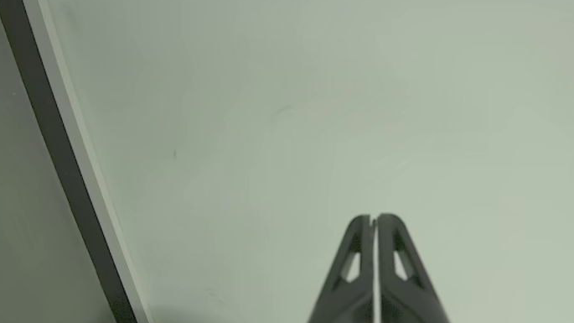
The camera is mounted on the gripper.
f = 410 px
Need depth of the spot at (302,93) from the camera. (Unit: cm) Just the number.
59.6
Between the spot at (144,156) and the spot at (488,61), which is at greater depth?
spot at (144,156)
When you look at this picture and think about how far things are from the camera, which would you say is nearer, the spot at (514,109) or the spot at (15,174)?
spot at (514,109)
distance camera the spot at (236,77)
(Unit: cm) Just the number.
60.5
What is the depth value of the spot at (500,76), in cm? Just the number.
53.0
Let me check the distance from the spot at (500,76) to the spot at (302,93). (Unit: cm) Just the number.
27.7
